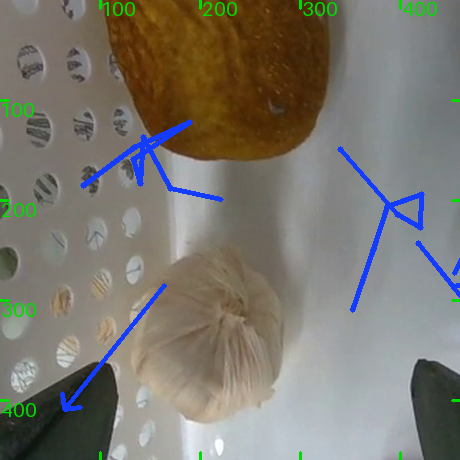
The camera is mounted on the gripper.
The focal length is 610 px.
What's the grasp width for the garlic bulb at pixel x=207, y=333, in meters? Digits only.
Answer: 0.047
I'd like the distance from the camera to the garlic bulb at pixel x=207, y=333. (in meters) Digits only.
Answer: 0.165
